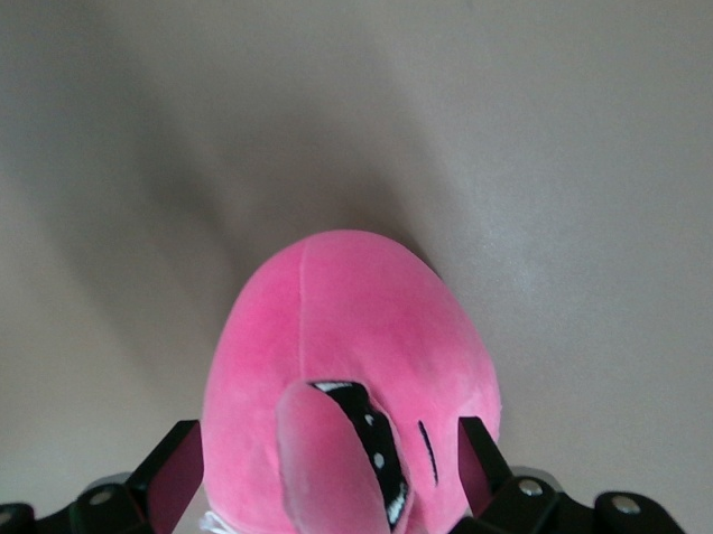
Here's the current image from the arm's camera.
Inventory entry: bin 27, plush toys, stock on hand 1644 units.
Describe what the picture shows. A rounded pink plush toy with black and white face details sits between two black gripper fingers against a plain greyish surface.
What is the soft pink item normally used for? Playing with or cuddling
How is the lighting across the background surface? It is uneven, with soft dark shadows towards the upper left and brighter areas elsewhere.
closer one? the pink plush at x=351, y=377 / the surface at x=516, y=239 the pink plush at x=351, y=377
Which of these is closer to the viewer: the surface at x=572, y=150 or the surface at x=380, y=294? the surface at x=380, y=294
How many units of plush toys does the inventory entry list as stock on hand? 1644 units
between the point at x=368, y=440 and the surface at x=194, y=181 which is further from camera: the surface at x=194, y=181
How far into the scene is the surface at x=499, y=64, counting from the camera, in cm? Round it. 25 centimetres
